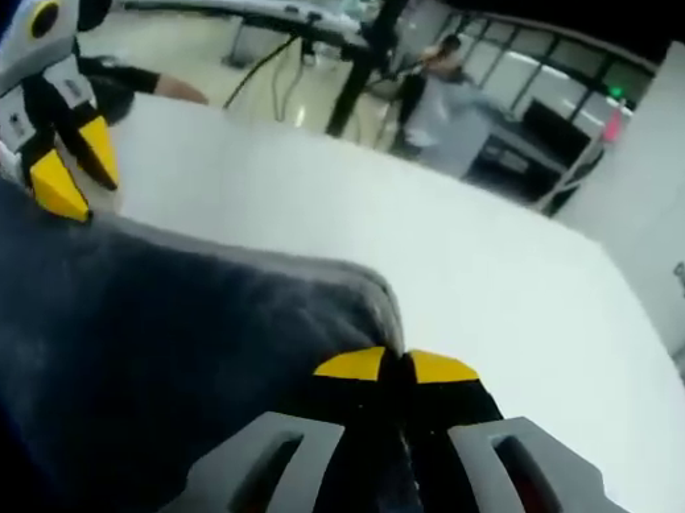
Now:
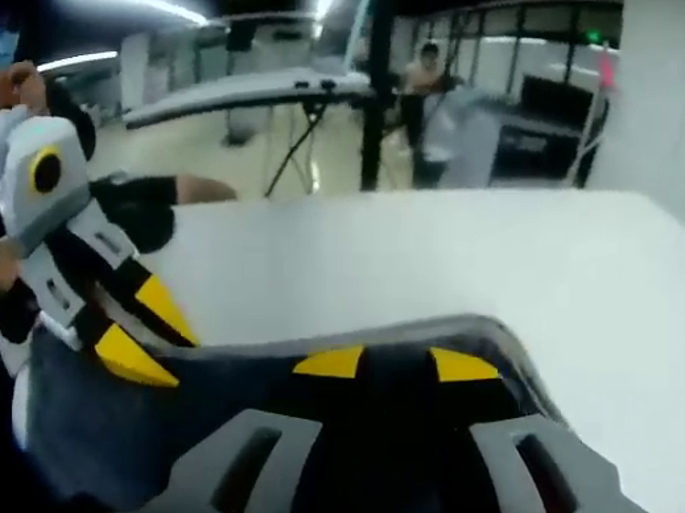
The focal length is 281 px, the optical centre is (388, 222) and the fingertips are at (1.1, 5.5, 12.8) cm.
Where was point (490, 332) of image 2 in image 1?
[374, 296]
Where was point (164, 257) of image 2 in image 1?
[115, 132]
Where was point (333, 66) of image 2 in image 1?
[332, 7]
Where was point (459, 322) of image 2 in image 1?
[345, 271]
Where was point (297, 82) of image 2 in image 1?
[288, 6]
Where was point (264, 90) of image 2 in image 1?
[259, 7]
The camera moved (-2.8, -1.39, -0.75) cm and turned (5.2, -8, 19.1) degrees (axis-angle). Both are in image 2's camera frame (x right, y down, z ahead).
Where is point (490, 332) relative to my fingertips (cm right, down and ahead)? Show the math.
In image 1: (374, 296)
Lens distortion: too large to triangulate
Estimated depth ≈ 14.3 cm
Right of the camera ≈ 5.8 cm
Down from the camera ≈ 6.3 cm
From the fingertips = (right, down, depth) − fingertips = (5.8, 6.3, 14.3) − (1.1, 5.5, 12.8) = (4.7, 0.8, 1.5) cm
Would the fingertips close on that exact spot? no
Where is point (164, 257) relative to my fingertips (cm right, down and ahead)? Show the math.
In image 1: (115, 132)
Lens distortion: too large to triangulate
Estimated depth ≈ 18.4 cm
Right of the camera ≈ -19.5 cm
Down from the camera ≈ 3.1 cm
From the fingertips = (right, down, depth) − fingertips = (-19.5, 3.1, 18.4) − (1.1, 5.5, 12.8) = (-20.6, -2.4, 5.6) cm
Would the fingertips close on that exact spot? no
